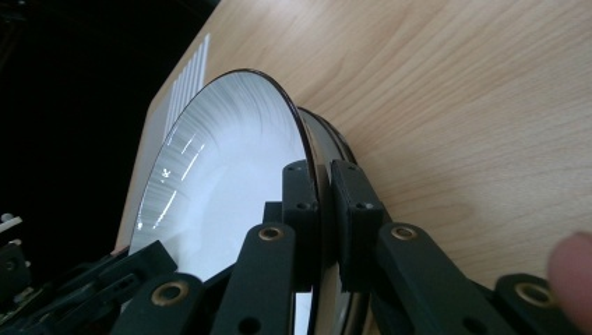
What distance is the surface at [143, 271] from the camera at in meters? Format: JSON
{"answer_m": 0.186}
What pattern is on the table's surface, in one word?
Woodgrain
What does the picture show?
A black gripper holds the rim of a tilted white plate with a dark edge, with more dishware behind it on a light wooden table.
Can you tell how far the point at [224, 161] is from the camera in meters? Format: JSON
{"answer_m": 0.189}
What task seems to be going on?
The gripper seems to be picking up or placing a plate.
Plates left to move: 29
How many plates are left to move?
There are 29 plates left to move.
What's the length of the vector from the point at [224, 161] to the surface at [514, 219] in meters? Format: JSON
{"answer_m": 0.150}
